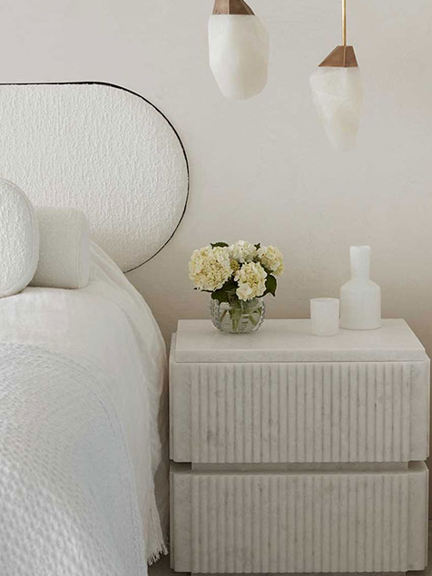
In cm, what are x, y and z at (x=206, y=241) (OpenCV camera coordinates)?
(-3, -12, 269)

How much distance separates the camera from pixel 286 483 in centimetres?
230

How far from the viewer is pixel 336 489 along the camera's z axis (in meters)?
2.30

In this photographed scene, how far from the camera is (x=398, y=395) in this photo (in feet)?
7.49

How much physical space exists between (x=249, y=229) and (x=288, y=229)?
0.33 ft

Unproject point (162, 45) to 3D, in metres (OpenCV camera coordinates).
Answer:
(-0.14, -0.63, 2.61)

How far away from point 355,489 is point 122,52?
48.3 inches

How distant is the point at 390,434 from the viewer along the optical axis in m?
2.29

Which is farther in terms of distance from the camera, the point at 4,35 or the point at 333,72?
the point at 4,35

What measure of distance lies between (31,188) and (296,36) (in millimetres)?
789

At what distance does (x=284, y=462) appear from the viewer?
230 centimetres

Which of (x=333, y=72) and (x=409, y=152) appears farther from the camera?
(x=409, y=152)

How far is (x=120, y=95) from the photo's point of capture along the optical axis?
2.63 m

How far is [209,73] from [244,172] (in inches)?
10.8

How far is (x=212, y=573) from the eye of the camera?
7.68ft

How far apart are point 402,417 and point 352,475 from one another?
168mm

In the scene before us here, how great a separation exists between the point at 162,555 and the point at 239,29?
4.15 ft

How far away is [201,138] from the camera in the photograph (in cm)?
265

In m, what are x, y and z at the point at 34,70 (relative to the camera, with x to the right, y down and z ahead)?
(-0.47, -0.57, 2.63)

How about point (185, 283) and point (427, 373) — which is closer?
point (427, 373)

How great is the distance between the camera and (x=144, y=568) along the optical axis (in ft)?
5.02
